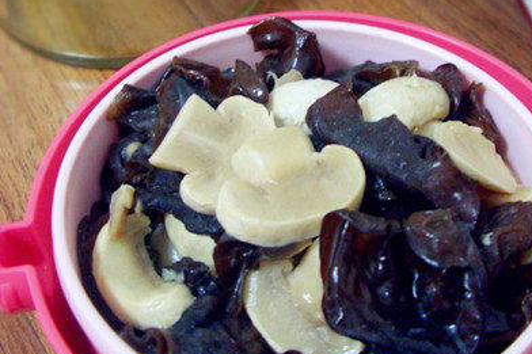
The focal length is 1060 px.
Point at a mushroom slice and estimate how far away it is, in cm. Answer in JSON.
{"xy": [287, 187], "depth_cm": 26.5}
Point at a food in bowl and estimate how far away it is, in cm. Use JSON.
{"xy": [315, 229], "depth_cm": 26.0}
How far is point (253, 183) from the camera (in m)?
0.266
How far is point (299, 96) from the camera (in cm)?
29.3
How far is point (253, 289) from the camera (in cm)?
26.3
